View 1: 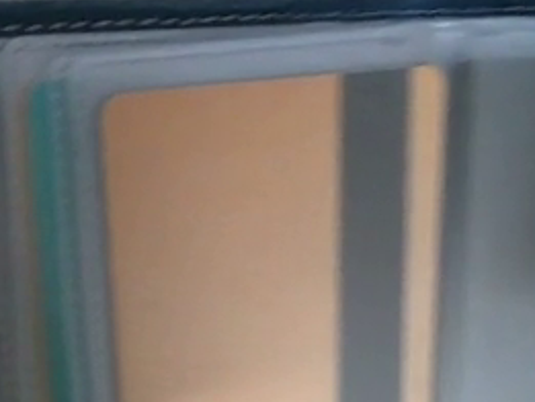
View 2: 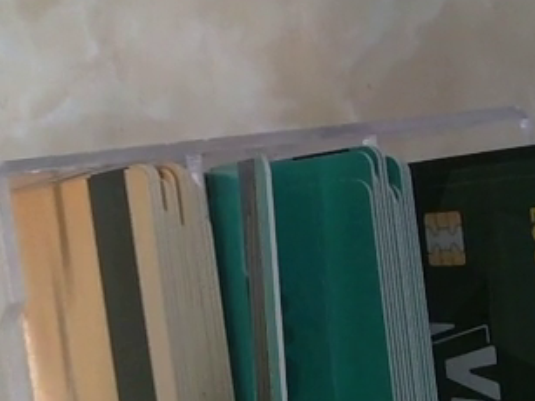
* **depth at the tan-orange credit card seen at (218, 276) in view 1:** 111 millimetres.
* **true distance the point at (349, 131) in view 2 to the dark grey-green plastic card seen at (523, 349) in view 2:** 84 millimetres.
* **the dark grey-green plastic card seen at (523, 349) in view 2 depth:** 128 millimetres.
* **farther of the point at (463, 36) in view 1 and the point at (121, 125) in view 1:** The point at (463, 36) in view 1.
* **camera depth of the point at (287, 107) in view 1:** 113 millimetres.
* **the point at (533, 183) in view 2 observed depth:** 124 millimetres.
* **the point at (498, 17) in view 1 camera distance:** 132 millimetres.
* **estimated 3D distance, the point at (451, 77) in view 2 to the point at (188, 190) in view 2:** 119 millimetres.
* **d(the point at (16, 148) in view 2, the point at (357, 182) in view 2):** 85 millimetres.
